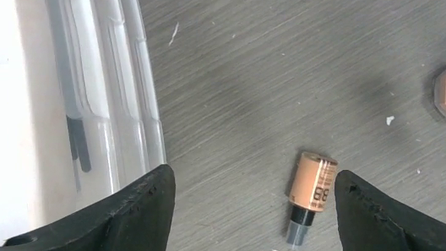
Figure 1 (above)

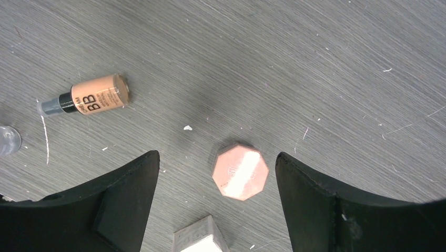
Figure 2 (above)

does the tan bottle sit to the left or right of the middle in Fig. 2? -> left
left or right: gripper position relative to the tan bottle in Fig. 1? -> left
